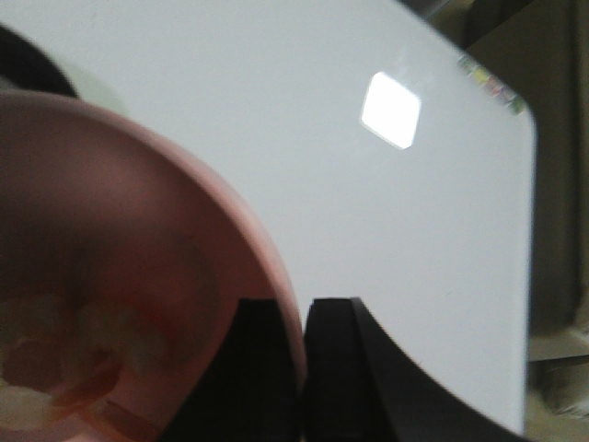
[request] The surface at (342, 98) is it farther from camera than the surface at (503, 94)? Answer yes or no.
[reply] no
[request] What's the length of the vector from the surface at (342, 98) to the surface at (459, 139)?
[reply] 0.189 m
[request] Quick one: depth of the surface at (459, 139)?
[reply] 0.606 m
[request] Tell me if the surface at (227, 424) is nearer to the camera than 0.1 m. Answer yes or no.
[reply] yes
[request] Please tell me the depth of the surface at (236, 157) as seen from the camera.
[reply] 0.426 m
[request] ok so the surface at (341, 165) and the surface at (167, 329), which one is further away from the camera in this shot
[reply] the surface at (341, 165)
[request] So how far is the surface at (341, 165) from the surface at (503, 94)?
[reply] 0.358 m
